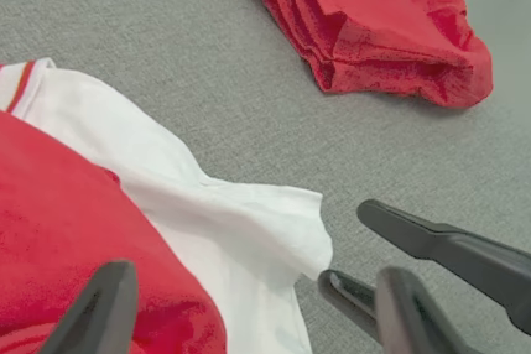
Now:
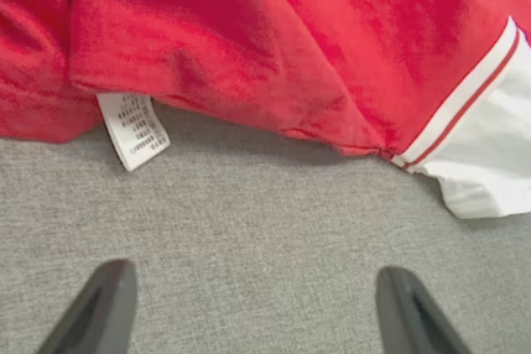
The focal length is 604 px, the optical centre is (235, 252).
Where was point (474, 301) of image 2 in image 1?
out of view
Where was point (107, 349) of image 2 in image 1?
on the gripper
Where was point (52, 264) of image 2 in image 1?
out of view
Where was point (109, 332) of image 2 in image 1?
on the gripper
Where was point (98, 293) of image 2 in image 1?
on the gripper
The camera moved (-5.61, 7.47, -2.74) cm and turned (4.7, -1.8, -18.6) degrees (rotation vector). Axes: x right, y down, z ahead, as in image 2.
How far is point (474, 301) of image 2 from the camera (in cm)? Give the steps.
Same point in image 1: out of view, so can't triangulate
Depth: about 29.3 cm
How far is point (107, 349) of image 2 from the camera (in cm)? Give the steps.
Same point in image 1: it moves with the camera, so can't triangulate
Depth: about 8.6 cm
